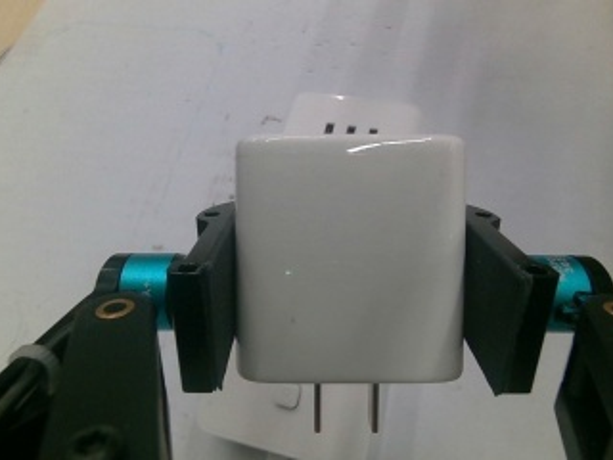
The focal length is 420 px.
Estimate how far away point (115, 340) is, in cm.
6.2
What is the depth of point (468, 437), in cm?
21.1
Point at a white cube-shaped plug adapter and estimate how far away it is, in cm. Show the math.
Pixel: (349, 200)
Edges: (238, 259), (462, 259)
Size in the image = 462 - 238 = 224 px
True size ≈ 4.5 cm
Distance from the camera = focal length × true size / size in the image = 420 × 4.5 / 224 = 8.4 cm
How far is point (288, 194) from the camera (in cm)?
8.1
